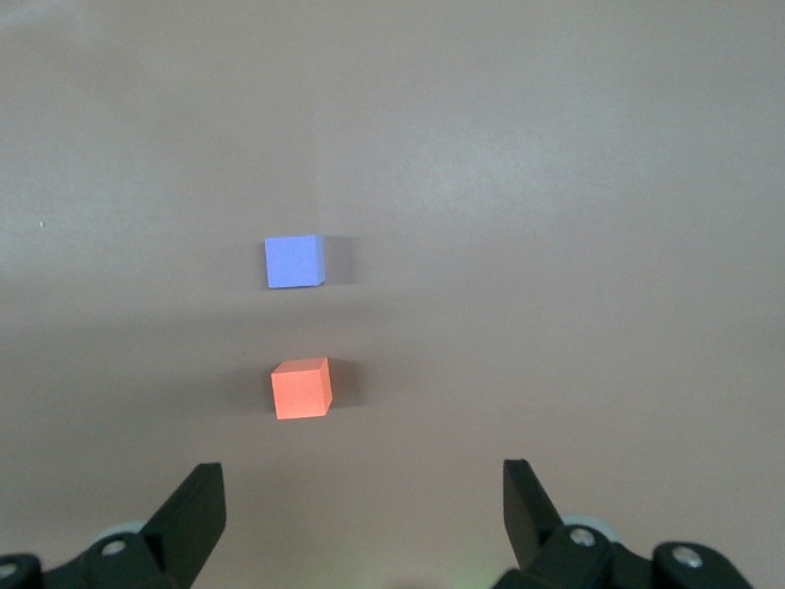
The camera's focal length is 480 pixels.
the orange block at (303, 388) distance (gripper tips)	45 cm
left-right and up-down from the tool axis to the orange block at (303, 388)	left: 10 cm / down: 11 cm
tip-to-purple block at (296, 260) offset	left: 10 cm / up: 5 cm / forward: 42 cm
